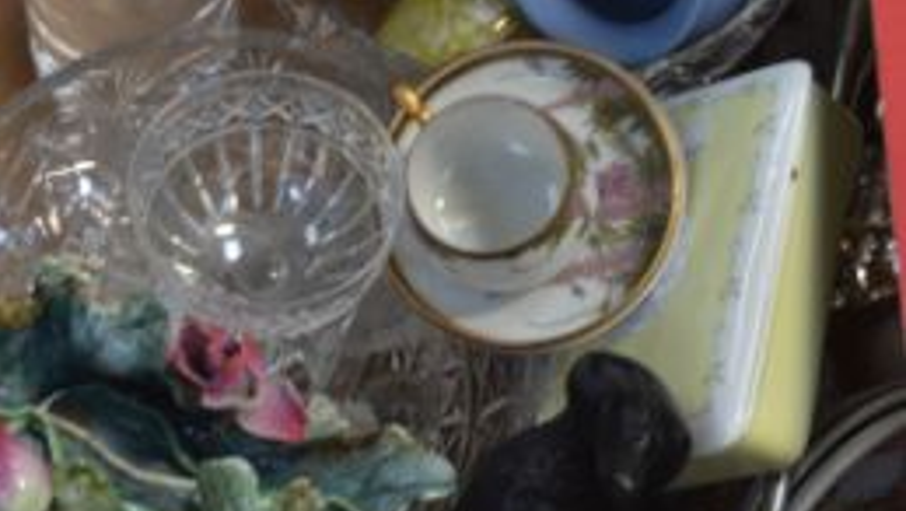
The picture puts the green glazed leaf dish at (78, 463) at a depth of 1.2 meters.
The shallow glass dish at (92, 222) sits 1.3 meters from the camera.
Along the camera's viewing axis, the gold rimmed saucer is 1.3 meters out.
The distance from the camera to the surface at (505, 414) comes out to 1.3 meters.
